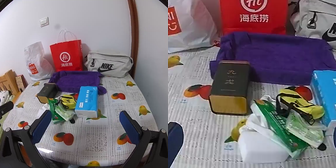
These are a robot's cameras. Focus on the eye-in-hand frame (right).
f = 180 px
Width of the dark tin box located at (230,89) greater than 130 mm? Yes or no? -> No.
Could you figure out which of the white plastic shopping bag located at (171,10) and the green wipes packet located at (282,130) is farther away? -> white plastic shopping bag
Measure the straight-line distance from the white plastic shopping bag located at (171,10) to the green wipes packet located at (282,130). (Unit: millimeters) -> 434
